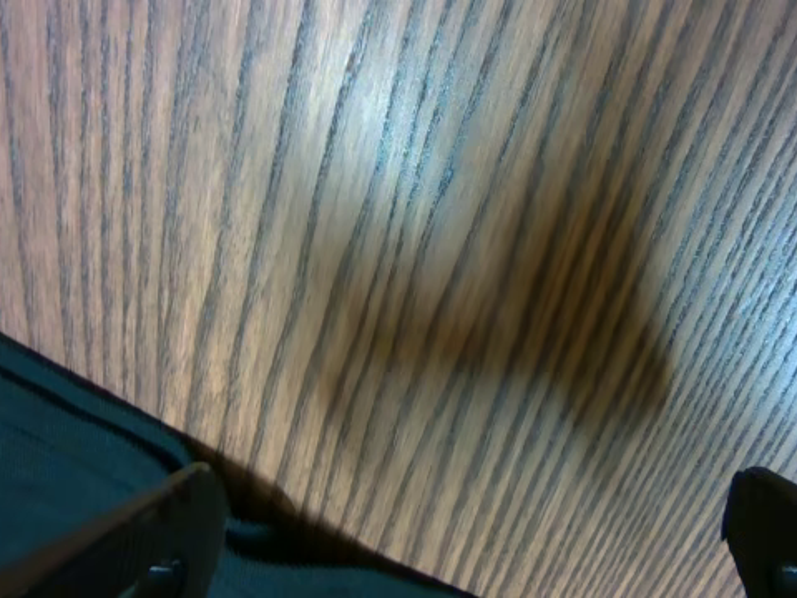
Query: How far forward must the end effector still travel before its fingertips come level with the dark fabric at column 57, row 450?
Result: 4.3 centimeters
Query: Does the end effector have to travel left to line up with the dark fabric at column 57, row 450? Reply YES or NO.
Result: YES
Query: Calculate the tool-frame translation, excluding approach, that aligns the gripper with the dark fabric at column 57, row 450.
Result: 11.5 centimeters left, 2.9 centimeters down
